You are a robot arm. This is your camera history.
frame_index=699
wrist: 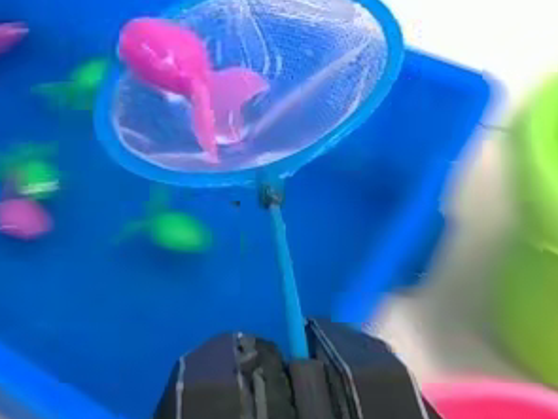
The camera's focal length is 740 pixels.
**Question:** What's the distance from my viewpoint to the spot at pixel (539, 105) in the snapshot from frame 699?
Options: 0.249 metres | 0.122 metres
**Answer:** 0.249 metres

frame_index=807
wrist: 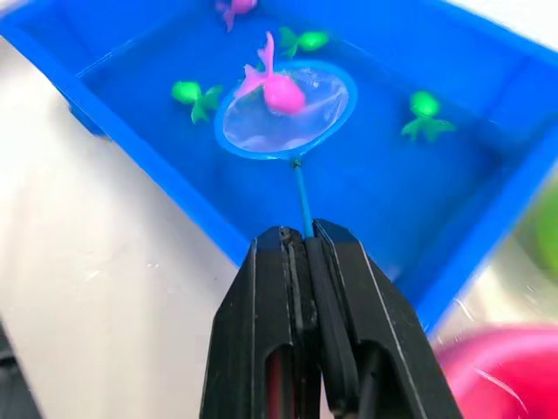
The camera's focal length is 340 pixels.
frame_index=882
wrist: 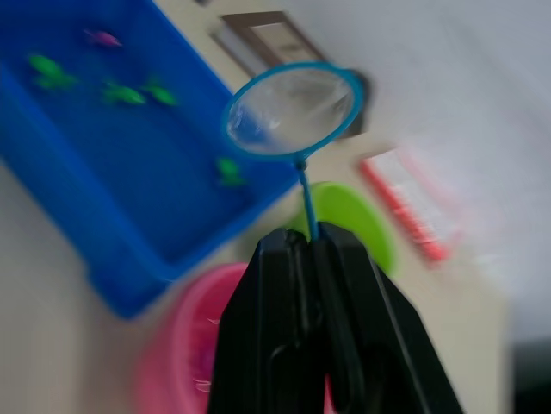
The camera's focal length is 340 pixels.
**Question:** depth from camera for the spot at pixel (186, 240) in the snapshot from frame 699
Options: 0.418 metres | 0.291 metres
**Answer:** 0.291 metres

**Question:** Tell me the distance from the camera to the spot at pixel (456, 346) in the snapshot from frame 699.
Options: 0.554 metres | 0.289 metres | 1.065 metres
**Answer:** 0.289 metres

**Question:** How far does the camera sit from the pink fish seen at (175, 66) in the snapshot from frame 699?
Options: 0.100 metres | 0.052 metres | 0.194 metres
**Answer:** 0.194 metres

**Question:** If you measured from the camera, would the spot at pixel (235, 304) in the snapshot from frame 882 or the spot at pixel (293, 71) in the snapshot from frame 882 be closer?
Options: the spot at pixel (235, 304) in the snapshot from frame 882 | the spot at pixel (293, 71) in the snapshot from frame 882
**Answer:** the spot at pixel (235, 304) in the snapshot from frame 882

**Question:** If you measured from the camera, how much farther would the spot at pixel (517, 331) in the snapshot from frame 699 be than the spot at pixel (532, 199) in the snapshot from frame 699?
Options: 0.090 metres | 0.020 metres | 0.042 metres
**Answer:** 0.042 metres

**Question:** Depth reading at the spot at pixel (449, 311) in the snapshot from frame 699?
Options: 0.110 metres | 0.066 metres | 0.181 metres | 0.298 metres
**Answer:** 0.298 metres

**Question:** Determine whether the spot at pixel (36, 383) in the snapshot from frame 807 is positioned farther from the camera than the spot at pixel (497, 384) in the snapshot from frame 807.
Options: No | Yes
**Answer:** Yes

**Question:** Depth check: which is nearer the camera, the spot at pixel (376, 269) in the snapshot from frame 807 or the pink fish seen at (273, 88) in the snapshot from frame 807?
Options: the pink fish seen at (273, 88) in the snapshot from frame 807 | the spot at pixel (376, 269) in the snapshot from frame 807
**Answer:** the spot at pixel (376, 269) in the snapshot from frame 807

